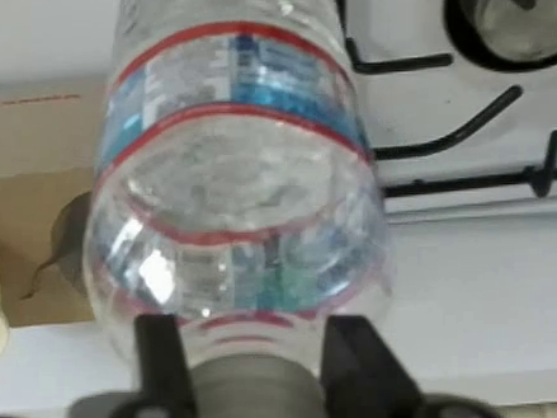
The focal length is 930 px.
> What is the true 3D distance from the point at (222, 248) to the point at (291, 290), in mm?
16 mm.
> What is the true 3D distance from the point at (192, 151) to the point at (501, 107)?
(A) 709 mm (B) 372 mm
B
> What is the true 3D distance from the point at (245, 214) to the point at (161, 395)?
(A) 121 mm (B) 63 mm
B
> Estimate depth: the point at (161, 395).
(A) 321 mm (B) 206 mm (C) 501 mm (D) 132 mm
D
